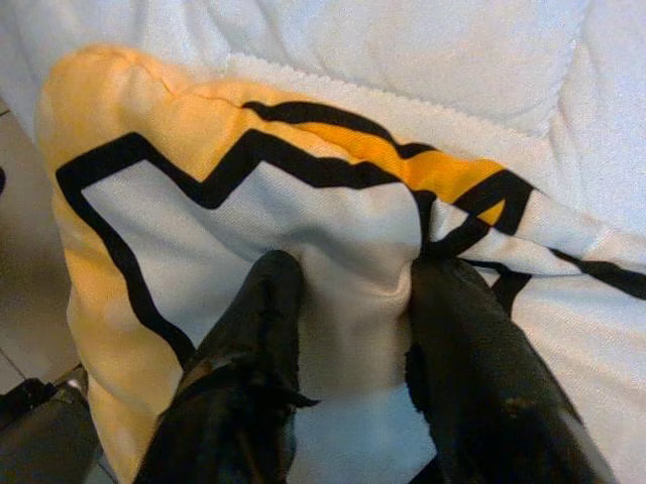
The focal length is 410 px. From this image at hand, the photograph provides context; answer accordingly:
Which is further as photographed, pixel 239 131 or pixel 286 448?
pixel 239 131

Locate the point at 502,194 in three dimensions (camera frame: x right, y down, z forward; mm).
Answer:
(38, -9, 84)

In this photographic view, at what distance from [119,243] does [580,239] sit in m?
0.116

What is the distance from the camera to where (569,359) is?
0.098m

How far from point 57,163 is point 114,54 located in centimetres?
3.3

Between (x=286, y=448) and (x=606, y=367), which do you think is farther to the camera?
(x=606, y=367)

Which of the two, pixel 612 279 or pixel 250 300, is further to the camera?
pixel 612 279

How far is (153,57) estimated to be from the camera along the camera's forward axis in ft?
0.338

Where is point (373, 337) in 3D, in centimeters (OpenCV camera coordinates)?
(1.2, 2.2, 9.0)

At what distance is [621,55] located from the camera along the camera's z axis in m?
0.092

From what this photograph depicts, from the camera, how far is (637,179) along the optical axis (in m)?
0.099

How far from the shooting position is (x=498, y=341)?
6.3 cm

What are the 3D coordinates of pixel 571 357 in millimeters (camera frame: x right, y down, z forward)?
(61, 29, 98)

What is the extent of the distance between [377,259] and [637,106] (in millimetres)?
73

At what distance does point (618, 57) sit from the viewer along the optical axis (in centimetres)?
9.3

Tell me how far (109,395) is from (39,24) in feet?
0.366

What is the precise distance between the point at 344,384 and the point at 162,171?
2.63 inches

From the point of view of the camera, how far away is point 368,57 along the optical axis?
100mm

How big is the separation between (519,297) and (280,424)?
63mm

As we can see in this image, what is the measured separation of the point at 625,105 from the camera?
96mm

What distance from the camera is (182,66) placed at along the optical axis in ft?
0.340
